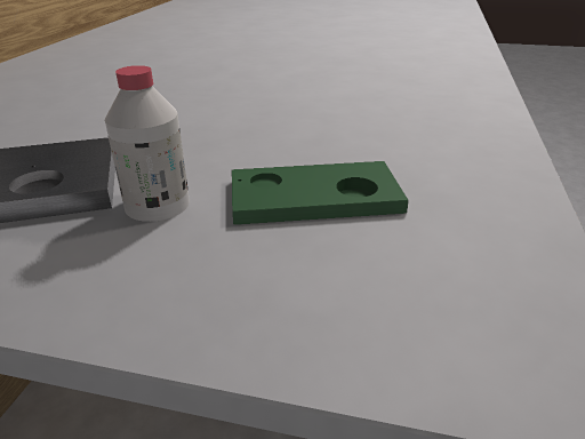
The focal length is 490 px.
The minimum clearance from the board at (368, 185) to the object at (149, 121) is 1.7 inches.
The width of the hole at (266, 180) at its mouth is 1.3 inches.
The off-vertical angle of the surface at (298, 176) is 90°.
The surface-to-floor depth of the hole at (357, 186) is 0.5 inches.
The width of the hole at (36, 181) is 2.0 inches.
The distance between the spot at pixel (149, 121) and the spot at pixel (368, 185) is 8.9 inches.
